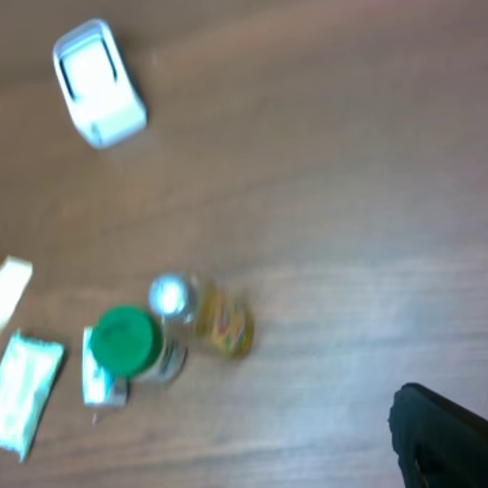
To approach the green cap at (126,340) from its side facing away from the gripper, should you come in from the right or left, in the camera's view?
left
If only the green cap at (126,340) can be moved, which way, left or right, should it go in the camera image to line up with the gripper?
right
